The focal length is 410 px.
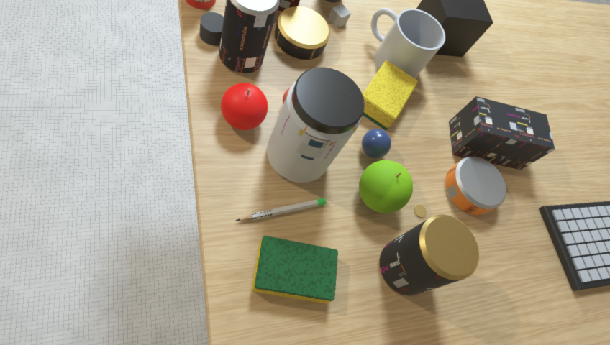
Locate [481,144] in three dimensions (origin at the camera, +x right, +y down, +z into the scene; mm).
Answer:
(266, -43, 617)

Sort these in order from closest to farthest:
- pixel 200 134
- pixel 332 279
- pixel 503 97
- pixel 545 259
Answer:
1. pixel 332 279
2. pixel 200 134
3. pixel 545 259
4. pixel 503 97

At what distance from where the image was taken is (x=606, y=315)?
0.601 meters

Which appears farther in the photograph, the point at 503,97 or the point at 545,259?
the point at 503,97

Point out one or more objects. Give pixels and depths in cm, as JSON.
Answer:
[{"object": "mug", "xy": [401, 47], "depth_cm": 62.7}, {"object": "sponge", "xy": [296, 270], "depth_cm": 47.4}, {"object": "ball", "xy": [376, 143], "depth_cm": 57.1}, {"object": "cube", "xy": [339, 16], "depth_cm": 68.4}]

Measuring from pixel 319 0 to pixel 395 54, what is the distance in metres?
0.184

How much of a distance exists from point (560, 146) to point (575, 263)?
0.226 m

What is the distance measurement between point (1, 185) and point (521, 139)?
3.923 ft

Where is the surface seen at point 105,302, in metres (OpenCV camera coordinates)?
(-0.492, 0.322, 1.009)

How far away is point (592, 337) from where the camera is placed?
57.8 centimetres

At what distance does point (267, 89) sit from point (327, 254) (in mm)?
262

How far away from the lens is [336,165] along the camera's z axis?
22.94 inches

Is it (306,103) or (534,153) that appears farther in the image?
(534,153)

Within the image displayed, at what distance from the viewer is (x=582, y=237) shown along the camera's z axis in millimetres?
630

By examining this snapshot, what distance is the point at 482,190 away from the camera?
0.591 m

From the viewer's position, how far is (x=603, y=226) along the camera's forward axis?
2.144 ft

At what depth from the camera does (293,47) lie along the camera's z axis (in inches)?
24.52

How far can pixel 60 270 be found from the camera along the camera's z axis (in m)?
1.012
